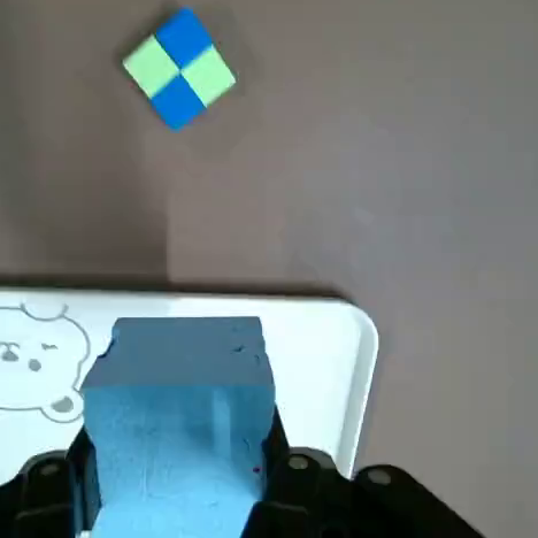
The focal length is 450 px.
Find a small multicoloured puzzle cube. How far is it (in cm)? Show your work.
Position in the image: (179, 69)
Endpoints: (154, 35), (208, 106)
Size in the image = √((208 - 154)² + (106 - 35)²) = 89 px
Physical size ≈ 4.1 cm
Depth = focal length · physical size / size in the image = 450 · 4.1 / 89 = 20.7 cm
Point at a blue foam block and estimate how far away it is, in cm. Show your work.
Position in the image: (179, 397)
Endpoints: (86, 428), (269, 428)
Size in the image = 269 - 86 = 183 px
Physical size ≈ 5.2 cm
Depth = focal length · physical size / size in the image = 450 · 5.2 / 183 = 12.8 cm
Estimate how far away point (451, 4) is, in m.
0.22
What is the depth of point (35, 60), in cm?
22.5
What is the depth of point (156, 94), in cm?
21.7
